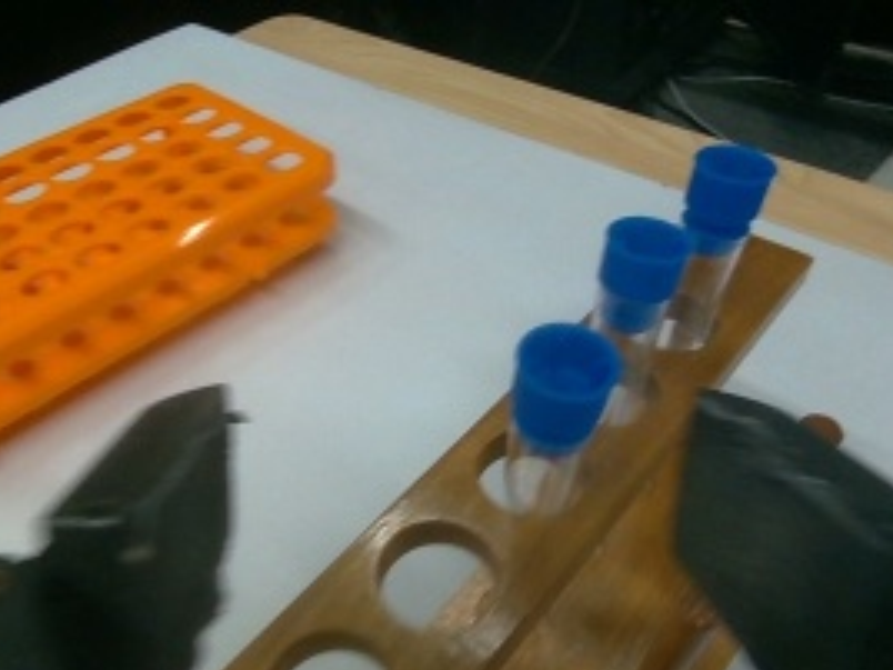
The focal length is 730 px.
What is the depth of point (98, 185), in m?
0.316
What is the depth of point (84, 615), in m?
0.073
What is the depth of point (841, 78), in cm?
175.3
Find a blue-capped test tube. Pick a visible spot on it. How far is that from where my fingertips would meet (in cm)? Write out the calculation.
Where the fingertips would meet: pixel (439, 441), depth ≈ 11.2 cm
Blue-capped test tube: pixel (568, 358), depth ≈ 11.6 cm
Forward = object depth − fingertip depth = 11.6 − 11.2 = 0.4 cm
Right of the fingertips ≈ 2.1 cm
Down from the fingertips ≈ -1.3 cm
Straight-line distance = √(forward² + right² + down²) = √(0.4² + 2.1² + (-1.3)²) = 2.5 cm
